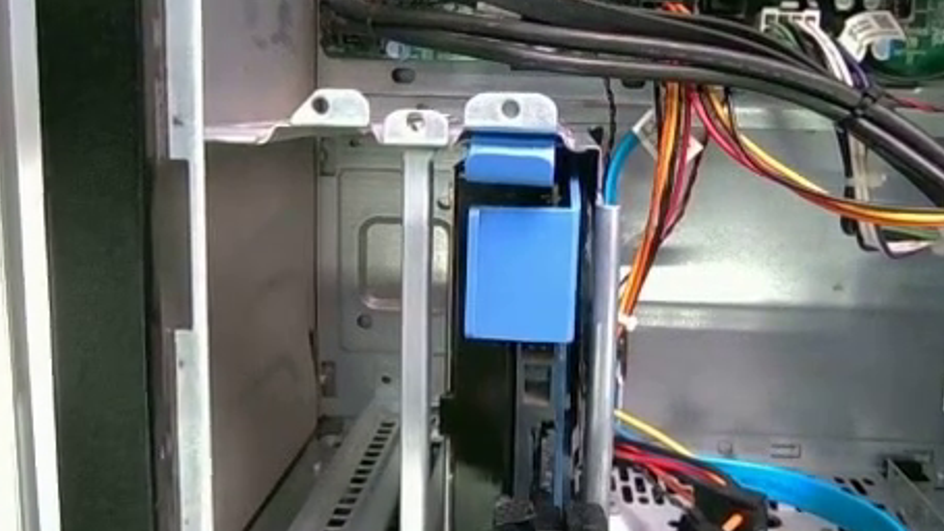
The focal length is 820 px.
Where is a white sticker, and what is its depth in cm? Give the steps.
Location: (876, 32)
Endpoints: (841, 35), (905, 35)
Apparent size = 905 − 841 = 64 px
Real size ≈ 1.9 cm
Distance from the camera = focal length × real size ÷ apparent size = 820 × 1.9 ÷ 64 = 24.3 cm
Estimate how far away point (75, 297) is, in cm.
14.6
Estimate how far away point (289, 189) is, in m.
0.278
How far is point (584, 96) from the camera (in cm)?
30.0
